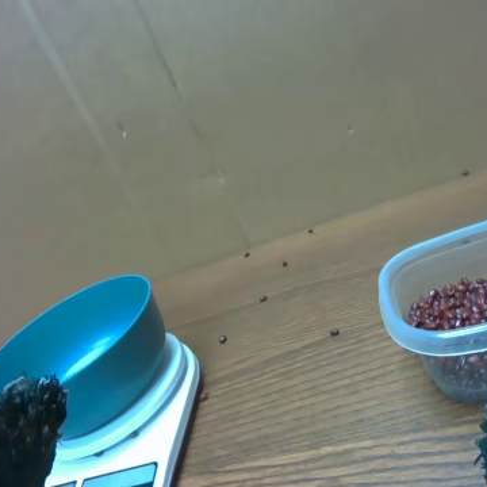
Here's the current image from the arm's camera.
Query: jaws left of the blue bowl near (91, 342)?
Result: no
Query: Quick one: in the image, is the blue bowl near (91, 342) down or up from the white scale near (125, 455)?
Result: up
Query: Identify the direction, left or right, in which the white scale near (125, 455) must move to be horizontally centred in the picture.
Result: right
